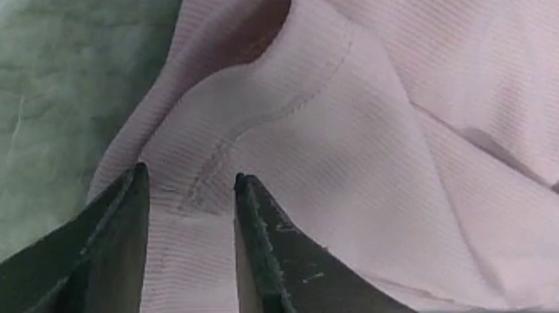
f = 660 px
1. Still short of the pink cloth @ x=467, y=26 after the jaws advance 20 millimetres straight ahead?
Yes
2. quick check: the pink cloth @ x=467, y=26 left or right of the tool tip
Right
